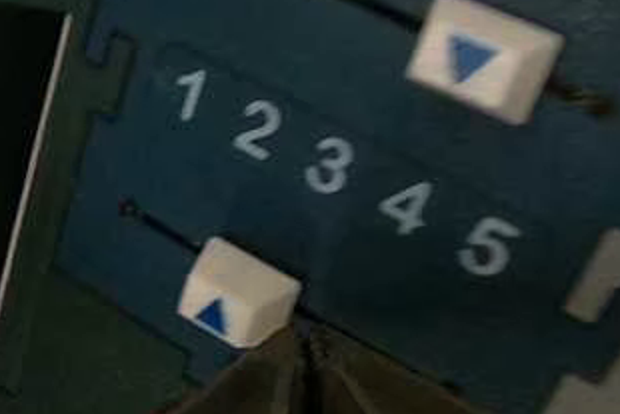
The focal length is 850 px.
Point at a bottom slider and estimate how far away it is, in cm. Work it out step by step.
Pixel: (237, 291)
Endpoints: (216, 336), (259, 259)
Span in pixels = sqrt((259 - 216)^2 + (336 - 259)^2) = 88 px
Physical span ≈ 1.6 cm
Depth = focal length * physical span / span in pixels = 850 * 1.6 / 88 = 15.5 cm
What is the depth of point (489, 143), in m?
0.13
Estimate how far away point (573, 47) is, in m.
0.12
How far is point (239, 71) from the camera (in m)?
0.15
